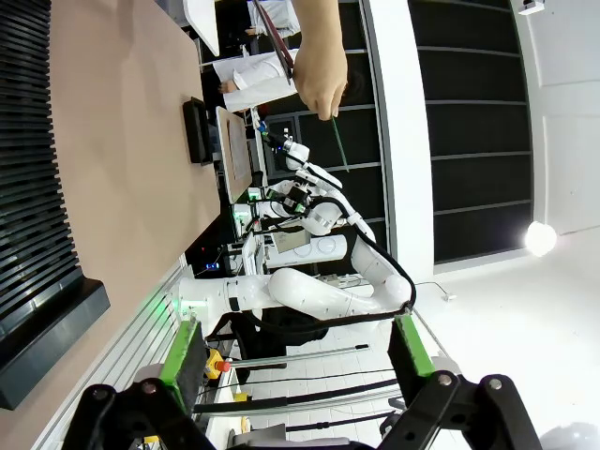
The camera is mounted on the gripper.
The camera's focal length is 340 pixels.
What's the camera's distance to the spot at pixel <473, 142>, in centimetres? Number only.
480.8
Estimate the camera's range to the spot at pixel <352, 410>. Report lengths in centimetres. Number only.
291.9
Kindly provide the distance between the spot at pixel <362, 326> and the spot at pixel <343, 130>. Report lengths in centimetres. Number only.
280.4
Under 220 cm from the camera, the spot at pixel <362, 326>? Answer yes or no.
no
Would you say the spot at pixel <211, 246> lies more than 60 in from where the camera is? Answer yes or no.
yes
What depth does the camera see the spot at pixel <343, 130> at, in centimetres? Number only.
482.9
